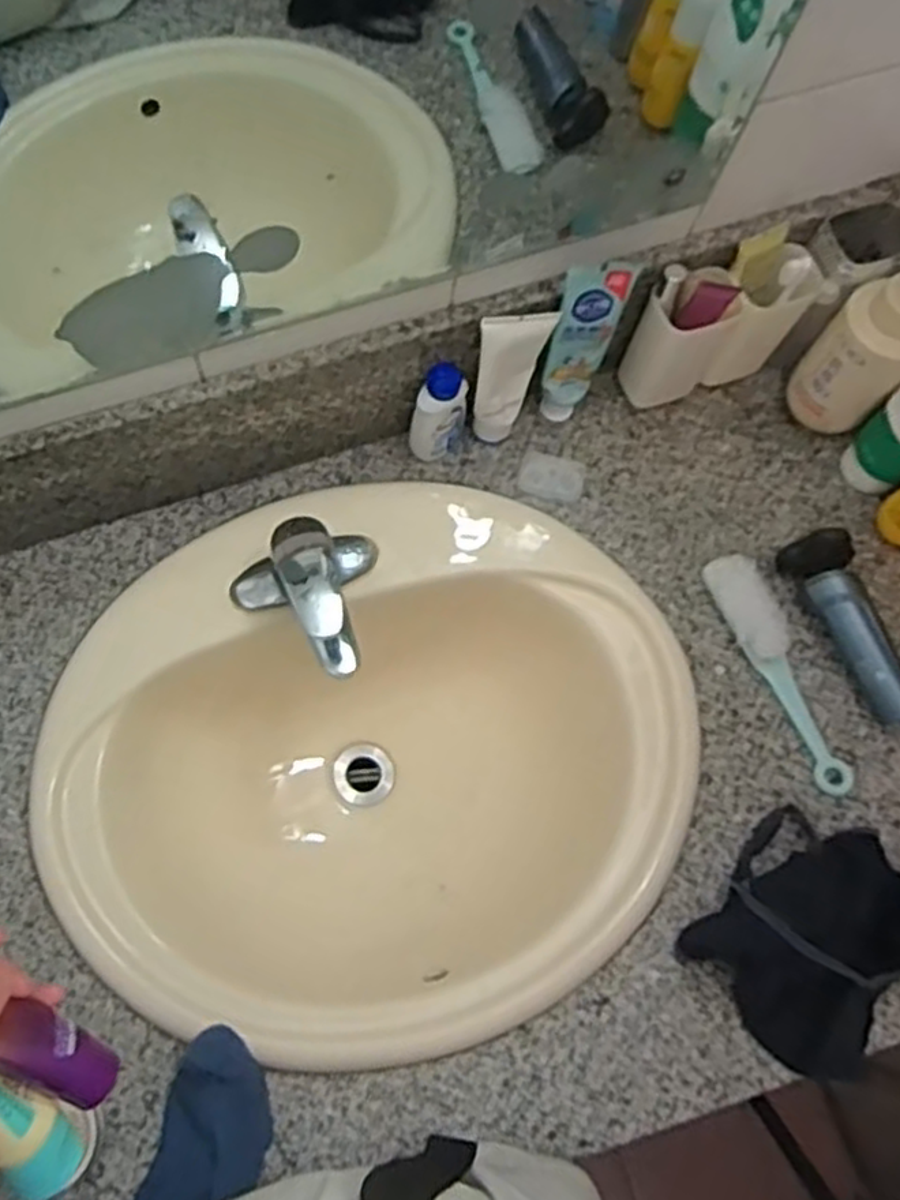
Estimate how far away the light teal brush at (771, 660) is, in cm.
71.7
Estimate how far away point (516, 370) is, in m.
0.723
